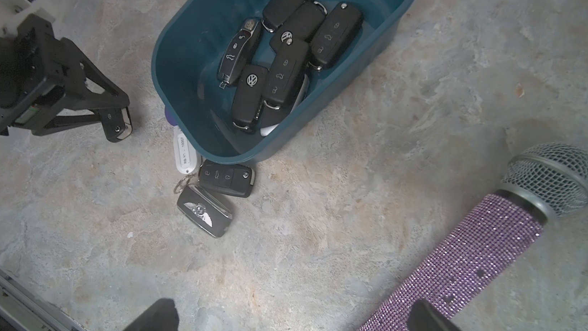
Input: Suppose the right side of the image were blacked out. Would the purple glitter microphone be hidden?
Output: Yes
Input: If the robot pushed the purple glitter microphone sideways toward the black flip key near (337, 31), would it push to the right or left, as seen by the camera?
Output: Left
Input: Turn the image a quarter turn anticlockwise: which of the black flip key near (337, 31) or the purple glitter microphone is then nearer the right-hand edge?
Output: The purple glitter microphone
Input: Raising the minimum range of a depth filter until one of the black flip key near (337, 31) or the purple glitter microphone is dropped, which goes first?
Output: The purple glitter microphone
